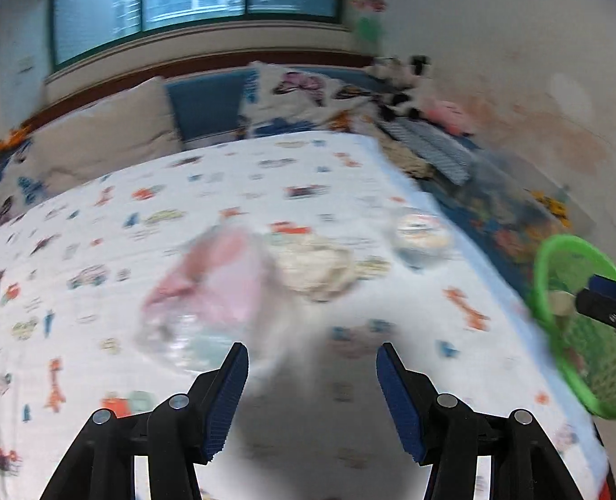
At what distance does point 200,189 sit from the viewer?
333 millimetres

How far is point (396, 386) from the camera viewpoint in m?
0.085

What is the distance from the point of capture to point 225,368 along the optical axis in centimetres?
9.1

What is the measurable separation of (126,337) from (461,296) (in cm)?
29.8

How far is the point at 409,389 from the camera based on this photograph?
0.078 metres

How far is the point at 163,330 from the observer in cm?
16.3

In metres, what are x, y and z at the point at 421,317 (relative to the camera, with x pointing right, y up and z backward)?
(0.095, -0.054, -0.212)

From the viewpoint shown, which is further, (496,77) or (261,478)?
(496,77)

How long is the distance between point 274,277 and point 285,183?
189mm

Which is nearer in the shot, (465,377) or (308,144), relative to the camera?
(465,377)

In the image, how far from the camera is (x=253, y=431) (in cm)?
14.2

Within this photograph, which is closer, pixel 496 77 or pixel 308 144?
pixel 308 144

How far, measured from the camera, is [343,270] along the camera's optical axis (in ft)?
0.637

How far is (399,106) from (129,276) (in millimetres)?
1230

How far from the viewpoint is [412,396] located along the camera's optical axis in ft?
0.244

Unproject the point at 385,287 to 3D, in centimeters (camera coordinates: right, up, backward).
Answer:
(6.8, -3.2, -23.3)

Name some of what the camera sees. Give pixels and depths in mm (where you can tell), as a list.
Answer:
- green basket (554, 260)
- round white lidded tub (421, 236): 253 mm
- crumpled paper ball (315, 265): 187 mm
- patterned table cloth (85, 224): 281 mm

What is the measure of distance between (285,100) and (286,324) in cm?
99.4
